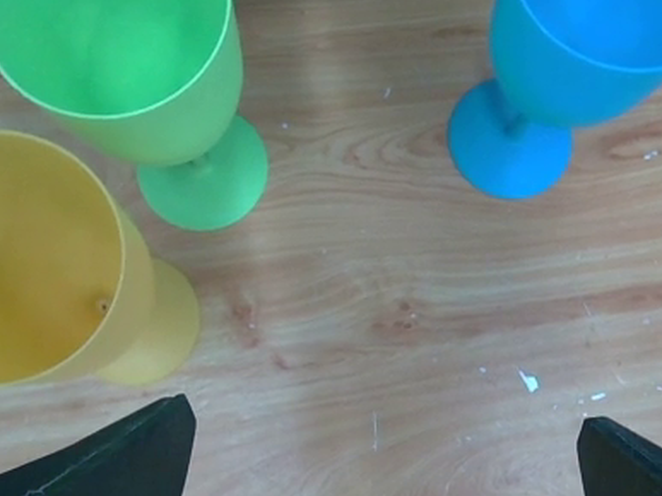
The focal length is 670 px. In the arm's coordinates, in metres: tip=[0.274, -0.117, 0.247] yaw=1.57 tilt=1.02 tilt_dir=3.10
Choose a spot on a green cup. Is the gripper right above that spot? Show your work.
Green cup: at (108, 19)
Where the gripper would land: (357, 432)
Offset right in the image ≈ -0.114 m
Offset up in the image ≈ 0.170 m
Image right, in the arm's axes = (cos(yaw), sin(yaw)) = (cos(1.57), sin(1.57)) = (0.001, 1.000)
Image up, in the arm's axes = (-sin(yaw), cos(yaw)) = (-1.000, 0.001)
Move = offset right × image right + offset up × image up = -0.114 × (0.001, 1.000) + 0.170 × (-1.000, 0.001) = (-0.170, -0.114) m
New position = tip + move = (0.274, -0.117) + (-0.170, -0.114) = (0.104, -0.231) m
Distance to move = √((-0.170)² + (-0.114)²) = 0.205 m
Lined up (within 0.02 m)? 0.205 ≥ 0.02, so no
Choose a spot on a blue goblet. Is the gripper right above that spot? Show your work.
Blue goblet: at (606, 9)
Where the gripper would land: (357, 432)
Offset right in the image ≈ 0.106 m
Offset up in the image ≈ 0.193 m
Image right, in the arm's axes = (cos(yaw), sin(yaw)) = (cos(1.57), sin(1.57)) = (0.001, 1.000)
Image up, in the arm's axes = (-sin(yaw), cos(yaw)) = (-1.000, 0.001)
Move = offset right × image right + offset up × image up = 0.106 × (0.001, 1.000) + 0.193 × (-1.000, 0.001) = (-0.193, 0.106) m
New position = tip + move = (0.274, -0.117) + (-0.193, 0.106) = (0.081, -0.011) m
Distance to move = √((-0.193)² + 0.106²) = 0.220 m
Lined up (within 0.02 m)? 0.220 ≥ 0.02, so no
